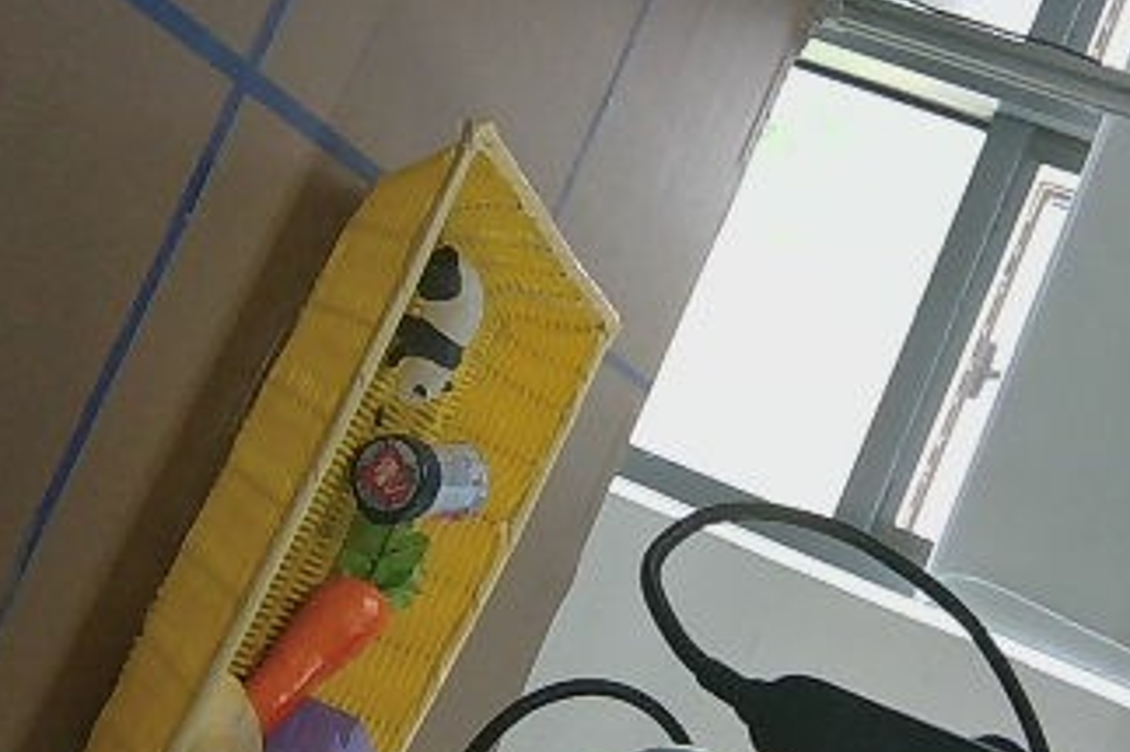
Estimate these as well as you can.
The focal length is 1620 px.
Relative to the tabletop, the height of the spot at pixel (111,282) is 0.0 centimetres.
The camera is 37.8 centimetres above the tabletop.
